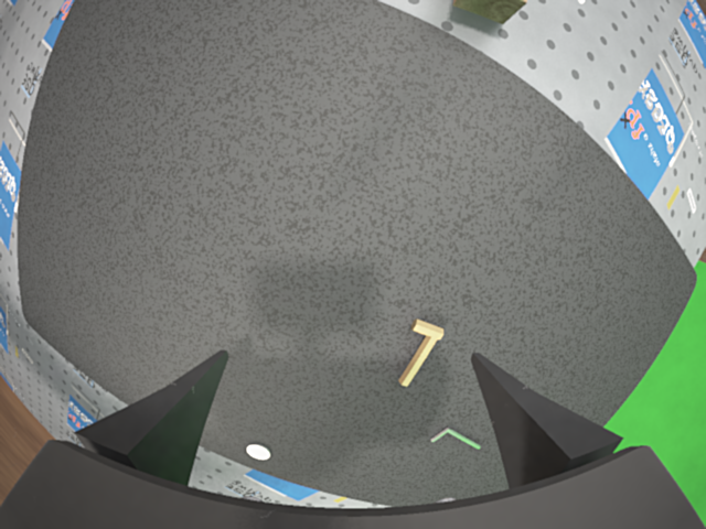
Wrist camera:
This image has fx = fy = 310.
- how far away is the hex key at (423, 349) from the camera in this shot
- 163 mm
- The coin at (258, 451) or point (531, 323), which one's closer?
- point (531, 323)
- Please tell me the depth of point (129, 56) as seen from the camera.
- 118 mm
